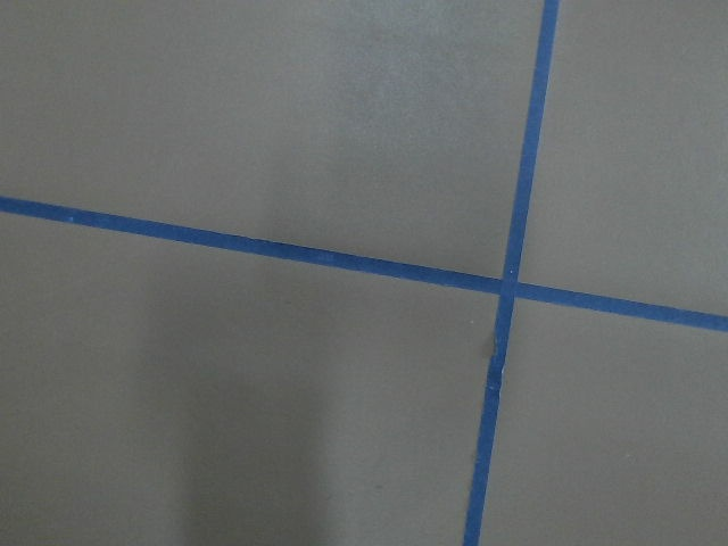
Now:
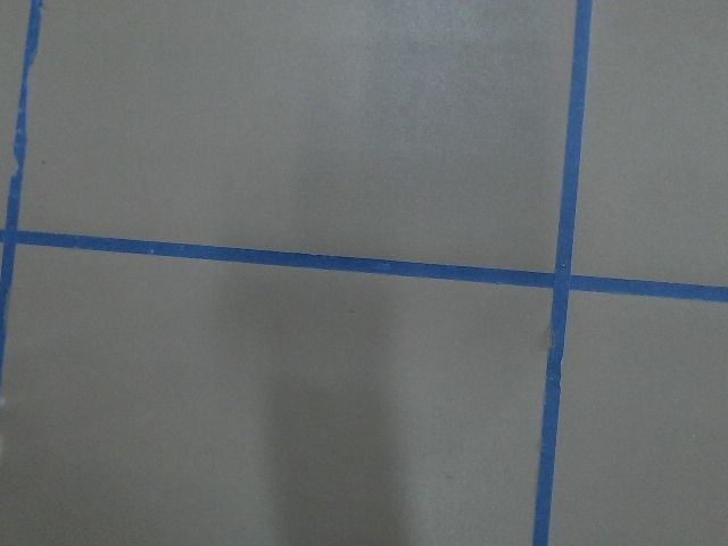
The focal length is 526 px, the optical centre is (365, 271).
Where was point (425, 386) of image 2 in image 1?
[361, 388]
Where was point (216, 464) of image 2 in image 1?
[121, 462]
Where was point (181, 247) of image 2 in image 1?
[104, 217]
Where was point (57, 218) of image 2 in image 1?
out of view
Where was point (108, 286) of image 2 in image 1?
[15, 253]
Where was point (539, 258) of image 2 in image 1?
[488, 263]
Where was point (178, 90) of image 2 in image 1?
[119, 47]
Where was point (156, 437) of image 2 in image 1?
[53, 428]
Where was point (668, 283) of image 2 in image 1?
[611, 298]
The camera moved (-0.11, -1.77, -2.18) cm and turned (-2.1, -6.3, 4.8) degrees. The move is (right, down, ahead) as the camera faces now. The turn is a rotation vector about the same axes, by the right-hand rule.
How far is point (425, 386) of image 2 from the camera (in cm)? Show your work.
Match in image 1: (361, 388)
Lens distortion: small
Corrected for the turn = (361, 388) rotated by (2.1, 6.3, -4.8) degrees = (428, 366)
Disparity in y = 366 − 386 = -20 px
Pixels from centre = 366 − 271 = 95 px
Depth = (focal length × move down − pixels from centre × move ahead) ÷ disparity = (526 × (-1.77) − 95 × (-2.18)) ÷ (-20) = (-931.02 − (-207.1)) ÷ (-20) = -723.92 ÷ (-20) = 36.2 cm
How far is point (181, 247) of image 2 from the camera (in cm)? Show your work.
Match in image 1: (104, 217)
Lens distortion: small
Corrected for the turn = (104, 217) rotated by (2.1, 6.3, -4.8) degrees = (168, 219)
Disparity in y = 219 − 247 = -28 px
Pixels from centre = 219 − 271 = -52 px
Depth = (focal length × move down − pixels from centre × move ahead) ÷ disparity = (526 × (-1.77) − (-52) × (-2.18)) ÷ (-28) = (-931.02 − 113.36) ÷ (-28) = -1044.38 ÷ (-28) = 37.3 cm
